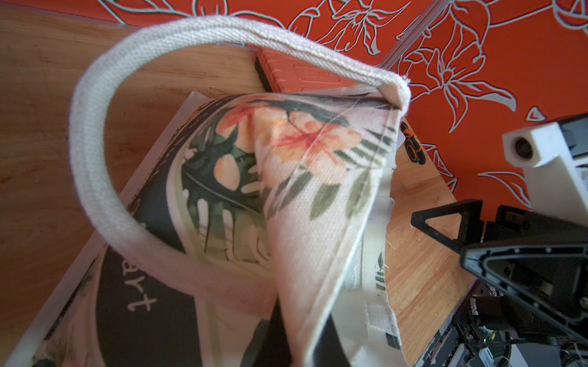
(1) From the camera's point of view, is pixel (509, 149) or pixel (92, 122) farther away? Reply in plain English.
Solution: Pixel (509, 149), by depth.
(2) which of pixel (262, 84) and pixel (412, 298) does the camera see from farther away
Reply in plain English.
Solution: The farther one is pixel (262, 84).
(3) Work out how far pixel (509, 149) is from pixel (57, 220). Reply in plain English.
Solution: Looks like 496 millimeters.
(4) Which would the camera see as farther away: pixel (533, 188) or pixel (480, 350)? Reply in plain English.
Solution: The farther one is pixel (480, 350).
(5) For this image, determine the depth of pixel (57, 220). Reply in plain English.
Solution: Around 232 millimeters.
